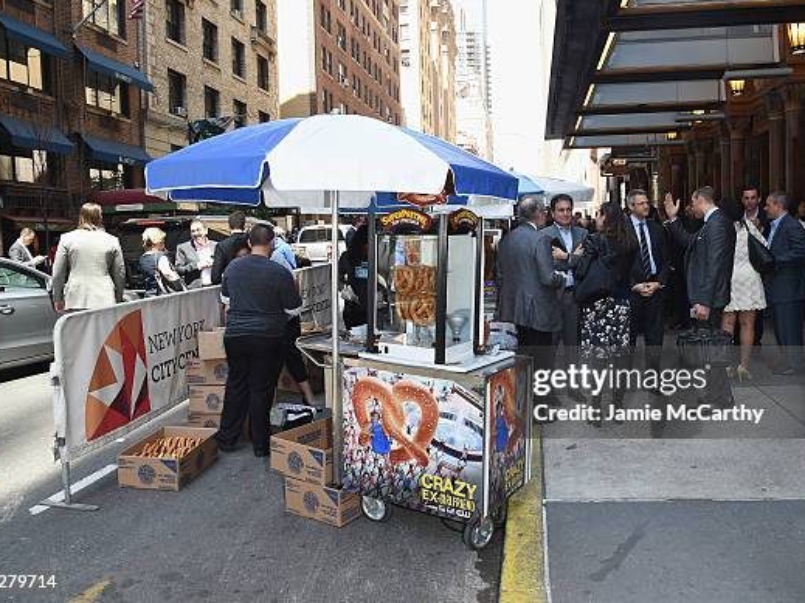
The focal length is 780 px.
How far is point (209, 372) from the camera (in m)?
6.785
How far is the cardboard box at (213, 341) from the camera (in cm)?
675.0
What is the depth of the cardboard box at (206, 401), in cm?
678.5
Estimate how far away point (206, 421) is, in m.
6.797
